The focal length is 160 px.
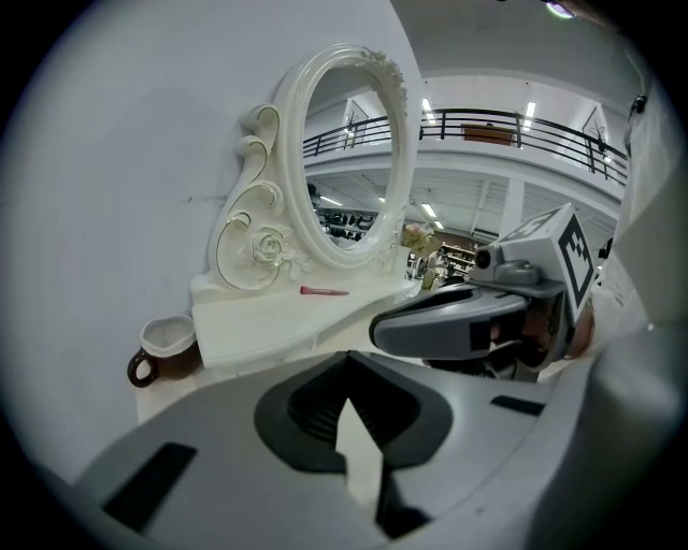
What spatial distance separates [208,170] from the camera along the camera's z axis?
171 mm

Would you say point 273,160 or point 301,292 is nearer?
point 273,160

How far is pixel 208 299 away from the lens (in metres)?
0.20

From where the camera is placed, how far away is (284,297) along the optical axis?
300 mm

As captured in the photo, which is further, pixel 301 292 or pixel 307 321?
pixel 301 292

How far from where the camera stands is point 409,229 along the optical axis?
2.295 feet

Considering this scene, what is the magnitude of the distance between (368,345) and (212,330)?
36.8cm

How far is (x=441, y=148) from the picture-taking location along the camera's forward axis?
6.095ft

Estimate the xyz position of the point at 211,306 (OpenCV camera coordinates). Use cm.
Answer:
(-20.2, 4.7, 20.3)

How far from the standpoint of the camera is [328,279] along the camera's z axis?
1.337 ft

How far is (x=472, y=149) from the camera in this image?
1599 millimetres

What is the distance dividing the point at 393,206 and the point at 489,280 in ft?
1.75

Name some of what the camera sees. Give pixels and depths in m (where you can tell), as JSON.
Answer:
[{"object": "brown-and-white mug", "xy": [161, 345]}, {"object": "pink brush", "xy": [323, 291], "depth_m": 0.350}]

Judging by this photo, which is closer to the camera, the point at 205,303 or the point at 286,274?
the point at 205,303

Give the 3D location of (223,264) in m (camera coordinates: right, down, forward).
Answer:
(-0.180, -0.017, 0.207)

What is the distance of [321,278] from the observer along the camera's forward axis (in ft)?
1.28

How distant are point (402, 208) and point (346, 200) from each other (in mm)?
3204

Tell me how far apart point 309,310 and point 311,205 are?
19.4 cm
